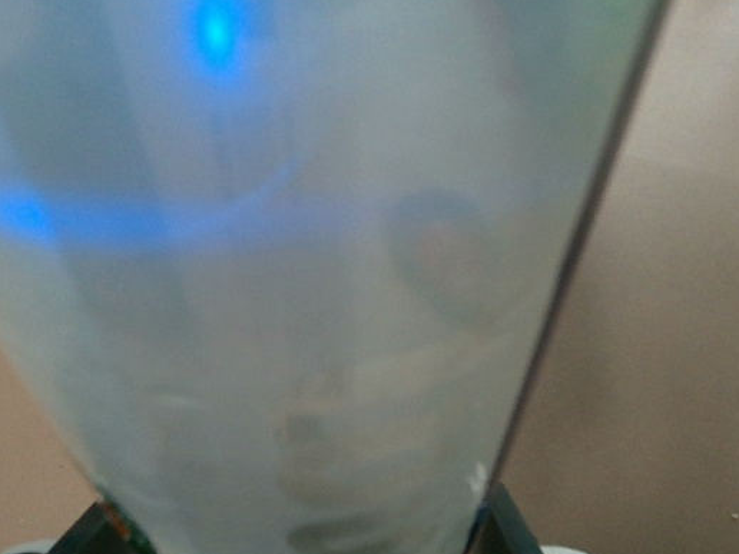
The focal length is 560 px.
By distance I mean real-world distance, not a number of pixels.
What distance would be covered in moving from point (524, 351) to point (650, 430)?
5.7cm

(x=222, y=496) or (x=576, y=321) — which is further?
(x=576, y=321)

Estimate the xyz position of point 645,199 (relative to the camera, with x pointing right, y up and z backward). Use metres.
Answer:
(0.167, 0.047, -0.346)

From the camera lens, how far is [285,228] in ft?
0.390

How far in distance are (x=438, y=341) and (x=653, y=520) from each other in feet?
0.387

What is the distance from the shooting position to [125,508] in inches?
5.11

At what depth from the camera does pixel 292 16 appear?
0.388ft

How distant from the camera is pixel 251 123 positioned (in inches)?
4.60

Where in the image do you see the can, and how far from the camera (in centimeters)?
(298, 314), 12.1 centimeters

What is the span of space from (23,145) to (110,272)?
33 mm

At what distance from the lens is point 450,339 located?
0.477 ft

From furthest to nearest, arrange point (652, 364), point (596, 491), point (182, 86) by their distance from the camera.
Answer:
1. point (652, 364)
2. point (596, 491)
3. point (182, 86)

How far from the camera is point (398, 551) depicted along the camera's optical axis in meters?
0.128

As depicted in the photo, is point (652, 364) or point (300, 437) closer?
point (300, 437)

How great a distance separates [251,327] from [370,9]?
0.074m

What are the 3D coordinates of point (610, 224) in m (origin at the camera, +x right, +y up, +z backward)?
(0.139, 0.030, -0.327)

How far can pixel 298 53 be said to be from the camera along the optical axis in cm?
11.8

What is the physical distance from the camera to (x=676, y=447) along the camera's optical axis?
21.4 cm
